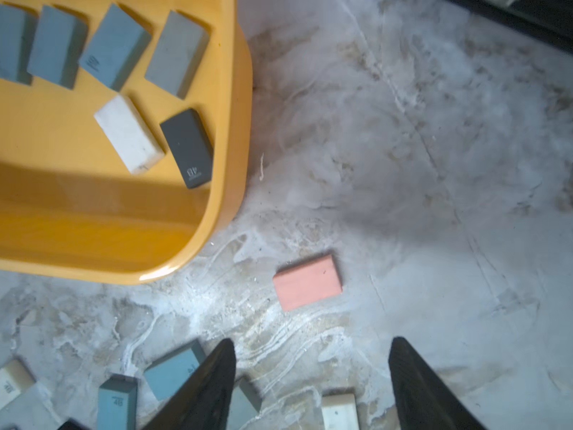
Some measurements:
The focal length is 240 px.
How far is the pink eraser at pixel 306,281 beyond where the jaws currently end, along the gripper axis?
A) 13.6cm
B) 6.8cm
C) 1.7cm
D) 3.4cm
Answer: B
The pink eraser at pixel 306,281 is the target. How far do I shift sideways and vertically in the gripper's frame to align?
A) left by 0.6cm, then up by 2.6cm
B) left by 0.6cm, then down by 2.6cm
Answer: B
